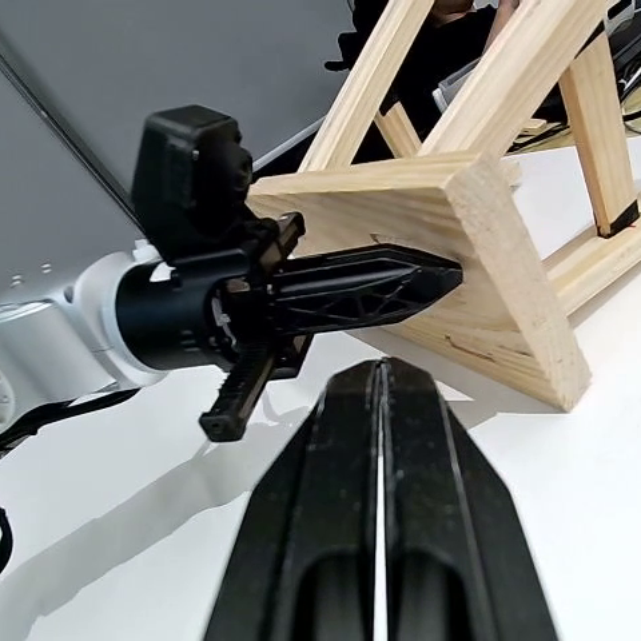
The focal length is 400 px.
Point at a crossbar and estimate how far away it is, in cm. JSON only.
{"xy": [601, 147], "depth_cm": 23.6}
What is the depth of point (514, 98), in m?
0.168
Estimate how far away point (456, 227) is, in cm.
15.7
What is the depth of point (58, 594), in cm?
28.8
